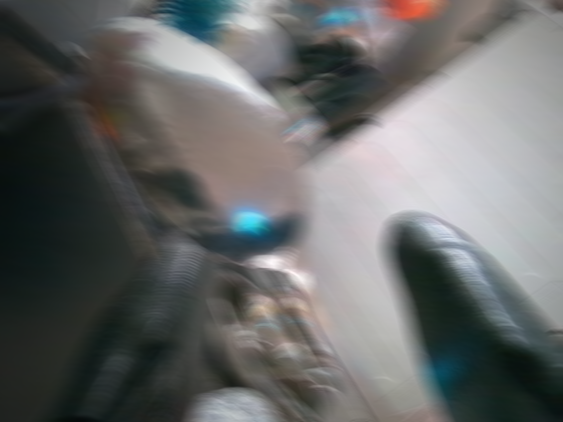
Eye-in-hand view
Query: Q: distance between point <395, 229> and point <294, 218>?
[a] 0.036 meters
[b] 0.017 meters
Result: a
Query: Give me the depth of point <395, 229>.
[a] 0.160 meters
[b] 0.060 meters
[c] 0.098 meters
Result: c
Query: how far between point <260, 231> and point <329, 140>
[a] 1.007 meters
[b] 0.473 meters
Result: b
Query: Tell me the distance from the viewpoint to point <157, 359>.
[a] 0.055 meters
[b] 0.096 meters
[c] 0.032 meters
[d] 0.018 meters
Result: a
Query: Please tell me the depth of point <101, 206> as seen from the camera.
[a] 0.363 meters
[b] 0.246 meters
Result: a
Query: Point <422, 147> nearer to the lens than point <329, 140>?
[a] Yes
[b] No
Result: b
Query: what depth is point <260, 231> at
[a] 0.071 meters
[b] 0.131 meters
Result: a
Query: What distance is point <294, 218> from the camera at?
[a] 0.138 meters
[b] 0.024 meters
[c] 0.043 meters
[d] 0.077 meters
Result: d
